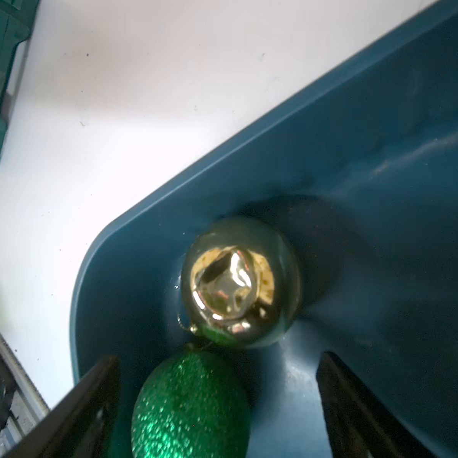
To bring the tool in line with the blue tray @ column 408, row 169, nudge it right.
Before approaching the green glitter bauble @ column 190, row 410, the arm must first move 11 mm to the left and 31 mm down.
Along the gripper's pointing direction, the blue tray @ column 408, row 169 lies ahead of the fingertips by 52 mm.
